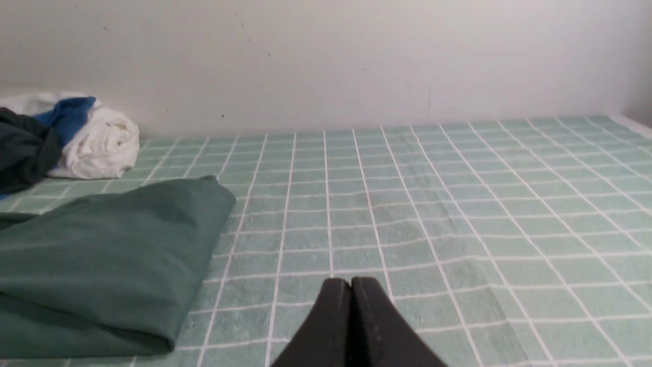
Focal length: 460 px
Find the distance between the point at [409, 337] and the camera. Report lengths in centimetres. Just the number.
Answer: 8.6
What is the depth value of the point at [289, 307]? Report lengths in centimetres. Just the number.
Answer: 37.4
Along the viewing direction, how far away is the point at [584, 150]? Report lengths in centimetres. Just the number.
Answer: 65.4
distance from camera to the point at [116, 40]? Report lengths in centimetres. Just the number.
Answer: 70.2
In three-dimensional space, how far apart are the point at [289, 307] and the point at [2, 223]? Report lengths in centimetres. Just the number.
Answer: 36.2
